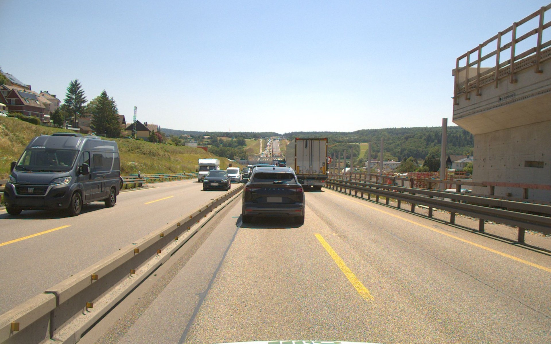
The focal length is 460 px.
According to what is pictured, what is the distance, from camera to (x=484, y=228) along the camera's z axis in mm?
12804

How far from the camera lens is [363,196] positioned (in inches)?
1139

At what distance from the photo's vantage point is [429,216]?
16.2 metres

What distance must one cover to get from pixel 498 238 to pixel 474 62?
428 inches

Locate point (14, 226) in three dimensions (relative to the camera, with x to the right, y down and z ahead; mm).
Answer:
(-6806, 1402, 11876)

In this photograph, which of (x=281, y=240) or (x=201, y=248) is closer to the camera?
(x=201, y=248)

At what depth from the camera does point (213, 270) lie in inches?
281

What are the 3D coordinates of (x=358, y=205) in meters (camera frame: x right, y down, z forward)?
(3.60, 1.58, 21.41)

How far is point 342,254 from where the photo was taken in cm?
874

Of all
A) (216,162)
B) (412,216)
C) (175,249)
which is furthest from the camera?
(216,162)

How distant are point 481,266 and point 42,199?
481 inches

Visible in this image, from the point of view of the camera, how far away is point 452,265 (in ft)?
25.5

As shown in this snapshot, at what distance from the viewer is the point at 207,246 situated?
927 centimetres

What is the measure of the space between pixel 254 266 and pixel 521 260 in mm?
4828

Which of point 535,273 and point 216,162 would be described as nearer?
point 535,273

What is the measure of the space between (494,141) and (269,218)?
40.6 ft

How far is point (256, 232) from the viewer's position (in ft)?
37.7

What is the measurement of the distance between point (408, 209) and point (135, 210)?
1100 cm

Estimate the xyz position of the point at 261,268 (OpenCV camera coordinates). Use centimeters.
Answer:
(-29, 149, 730)

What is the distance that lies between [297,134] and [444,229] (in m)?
24.0

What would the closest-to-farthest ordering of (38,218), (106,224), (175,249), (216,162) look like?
(175,249) → (106,224) → (38,218) → (216,162)

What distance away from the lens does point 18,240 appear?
969cm
